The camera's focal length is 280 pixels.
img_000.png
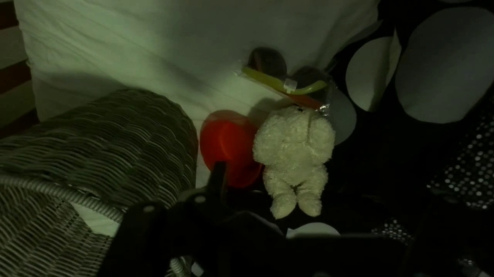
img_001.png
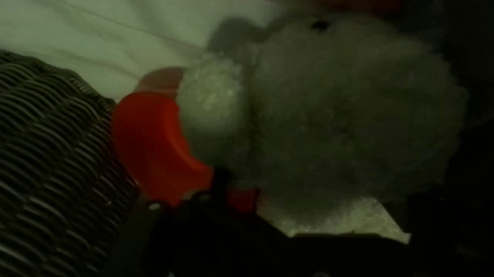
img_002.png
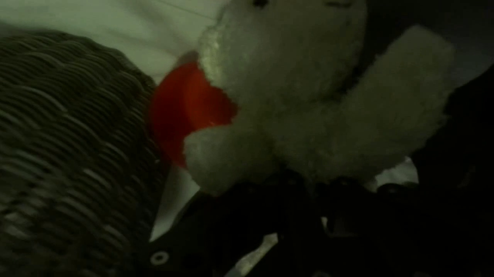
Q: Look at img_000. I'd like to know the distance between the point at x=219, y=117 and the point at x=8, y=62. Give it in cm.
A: 36.3 cm
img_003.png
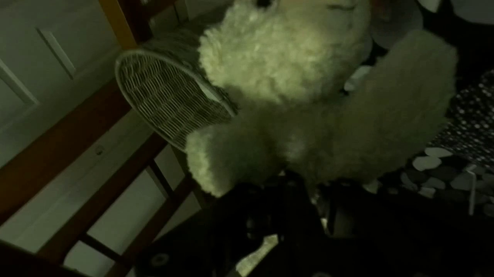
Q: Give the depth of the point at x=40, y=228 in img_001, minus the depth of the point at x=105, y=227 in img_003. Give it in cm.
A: -90.6 cm
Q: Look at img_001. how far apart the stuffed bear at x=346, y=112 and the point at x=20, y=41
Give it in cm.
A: 24.8 cm
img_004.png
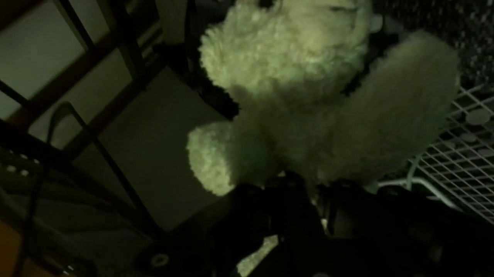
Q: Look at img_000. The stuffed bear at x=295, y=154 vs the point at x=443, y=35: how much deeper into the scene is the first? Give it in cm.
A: 11.2 cm
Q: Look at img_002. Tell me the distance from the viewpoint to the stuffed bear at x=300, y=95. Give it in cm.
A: 13.1 cm
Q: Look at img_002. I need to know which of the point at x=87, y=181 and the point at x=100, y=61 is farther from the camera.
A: the point at x=100, y=61
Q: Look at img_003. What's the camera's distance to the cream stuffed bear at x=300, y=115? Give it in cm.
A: 12.8 cm
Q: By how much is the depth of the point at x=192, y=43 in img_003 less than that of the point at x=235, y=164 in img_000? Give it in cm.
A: 6.8 cm
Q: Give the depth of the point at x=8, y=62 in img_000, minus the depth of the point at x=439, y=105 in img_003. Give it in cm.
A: 36.1 cm
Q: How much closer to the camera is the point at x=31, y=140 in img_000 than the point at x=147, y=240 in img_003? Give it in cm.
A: 99.1 cm
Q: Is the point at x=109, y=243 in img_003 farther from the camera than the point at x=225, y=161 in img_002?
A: yep
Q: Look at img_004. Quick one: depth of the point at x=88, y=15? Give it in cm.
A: 107.7 cm
